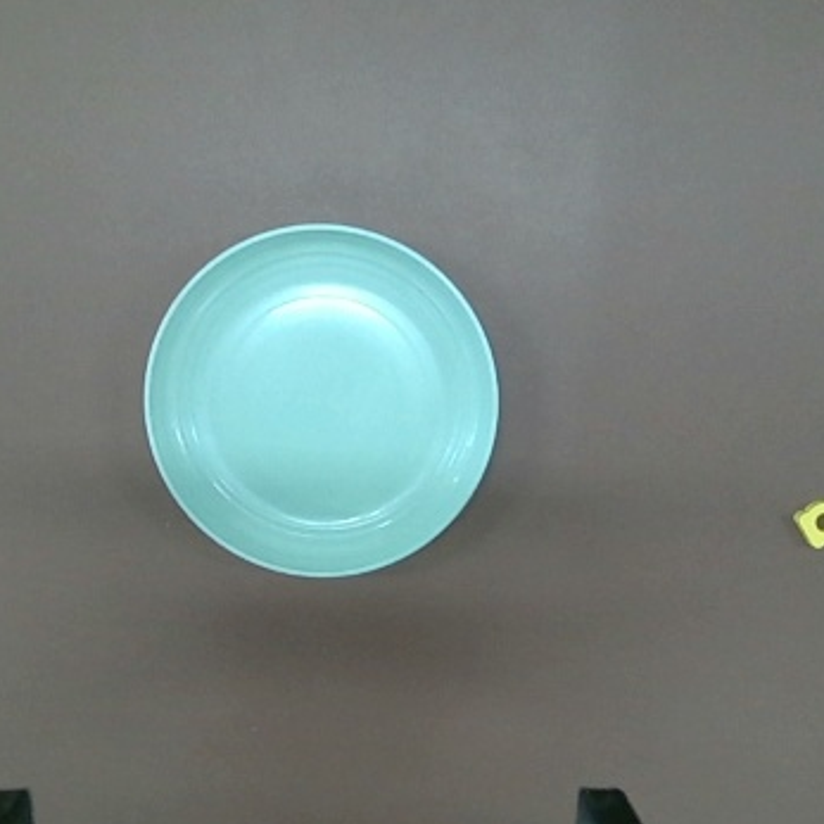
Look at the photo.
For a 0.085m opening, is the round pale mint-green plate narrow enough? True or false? False.
